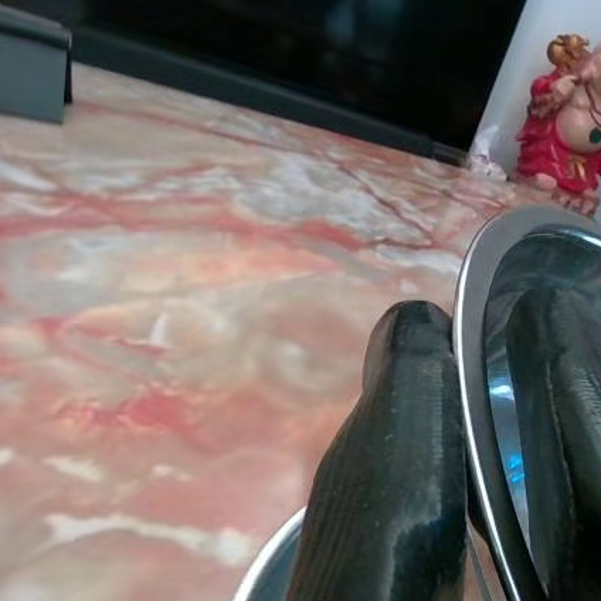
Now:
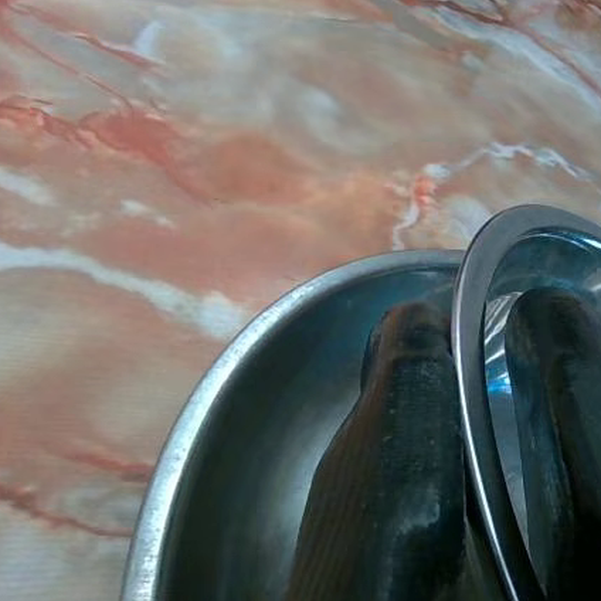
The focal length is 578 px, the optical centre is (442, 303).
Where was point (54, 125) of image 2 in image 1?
[100, 416]
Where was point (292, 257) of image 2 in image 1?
[282, 487]
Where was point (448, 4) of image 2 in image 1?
[385, 242]
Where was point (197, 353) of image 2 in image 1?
[219, 580]
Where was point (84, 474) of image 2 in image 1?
out of view
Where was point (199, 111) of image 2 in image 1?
[201, 381]
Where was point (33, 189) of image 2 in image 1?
[90, 470]
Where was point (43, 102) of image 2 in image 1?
[91, 399]
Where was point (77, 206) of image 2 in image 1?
[121, 477]
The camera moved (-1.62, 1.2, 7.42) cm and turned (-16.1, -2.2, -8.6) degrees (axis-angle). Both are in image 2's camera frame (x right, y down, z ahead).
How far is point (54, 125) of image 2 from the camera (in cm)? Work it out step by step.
Same point in image 1: (100, 416)
Lens distortion: small
Without the rotation = (100, 416) rotated by (16.1, 2.2, 8.6) degrees = (130, 203)
Shift in y = 203 − 125 = 78 px
Pixels from centre = 203 − 303 = -100 px
Depth = (focal length × move down − pixels from centre × move ahead) ÷ shift = (578 × 1.2 − (-100) × 7.42) ÷ 78 = (693.6 − (-742)) ÷ 78 = 1435.6 ÷ 78 = 18.4 cm
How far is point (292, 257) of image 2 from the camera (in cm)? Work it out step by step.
Same point in image 1: (282, 487)
Lens distortion: small
Without the rotation = (282, 487) rotated by (16.1, 2.2, 8.6) degrees = (299, 296)
Shift in y = 296 − 257 = 39 px
Pixels from centre = 296 − 303 = -7 px
Depth = (focal length × move down − pixels from centre × move ahead) ÷ shift = (578 × 1.2 − (-7) × 7.42) ÷ 39 = (693.6 − (-51.94)) ÷ 39 = 745.54 ÷ 39 = 19.1 cm
